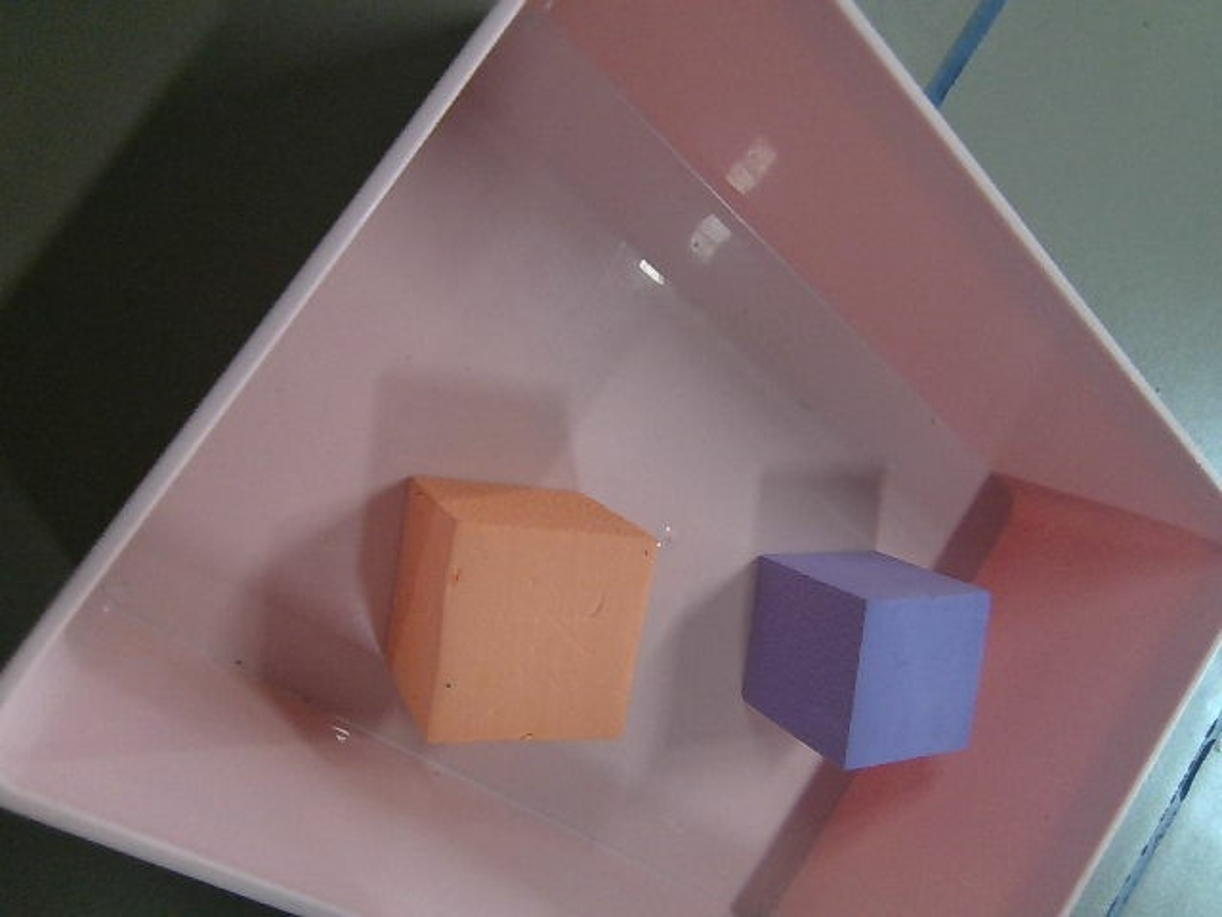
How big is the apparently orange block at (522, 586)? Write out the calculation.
Physical span ≈ 7.8 cm
Edges: (502, 737), (536, 489)
Span in pixels = √((536 - 502)² + (737 - 489)²) = 250 px
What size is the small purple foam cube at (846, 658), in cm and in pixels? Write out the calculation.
Physical span ≈ 8.4 cm
Edges: (748, 646), (977, 675)
Span in pixels = √((977 - 748)² + (675 - 646)²) = 231 px
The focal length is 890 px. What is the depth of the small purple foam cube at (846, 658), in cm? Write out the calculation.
Distance = focal length · physical span / span in pixels = 890 · 8.4 / 231 = 32.4 cm
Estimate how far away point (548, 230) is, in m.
0.292
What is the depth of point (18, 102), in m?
0.226
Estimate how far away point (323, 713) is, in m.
0.286
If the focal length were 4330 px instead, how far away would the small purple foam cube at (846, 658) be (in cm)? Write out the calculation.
Distance = focal length · physical span / span in pixels = 4330 · 8.4 / 231 = 157.5 cm
